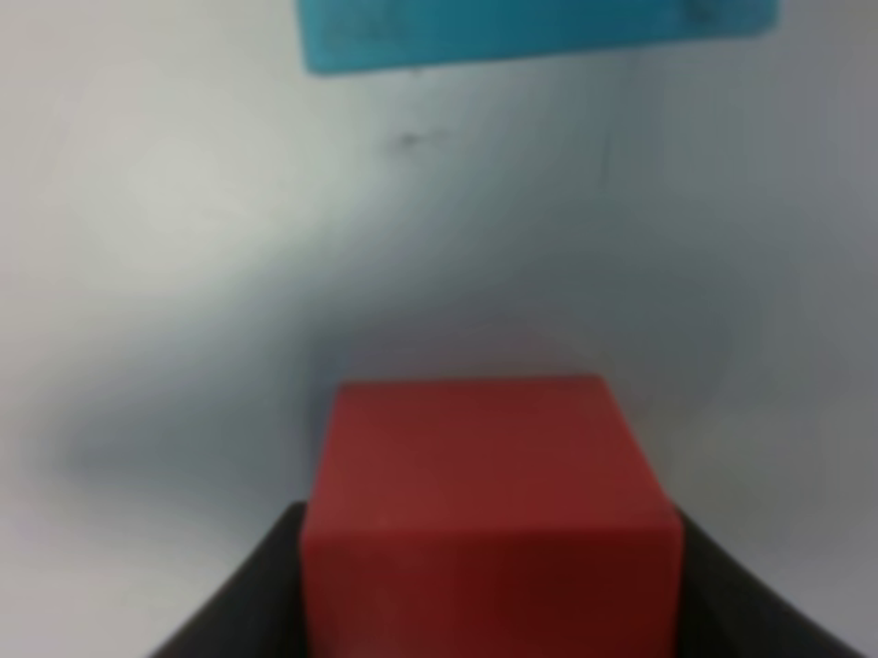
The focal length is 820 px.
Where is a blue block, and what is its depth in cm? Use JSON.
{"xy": [535, 29], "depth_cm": 9.7}
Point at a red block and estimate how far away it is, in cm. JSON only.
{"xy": [493, 509], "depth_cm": 8.7}
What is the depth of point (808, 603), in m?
0.105
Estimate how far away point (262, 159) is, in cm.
10.2
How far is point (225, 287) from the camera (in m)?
0.106
